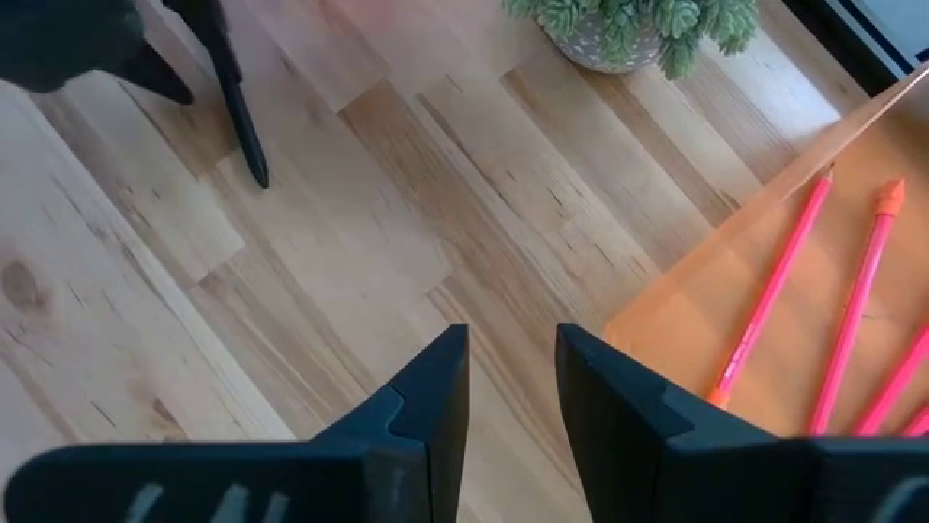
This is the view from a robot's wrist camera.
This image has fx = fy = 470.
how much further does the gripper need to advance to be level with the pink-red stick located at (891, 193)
approx. 7.4 inches
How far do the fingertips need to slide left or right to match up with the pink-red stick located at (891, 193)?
right 9.7 inches
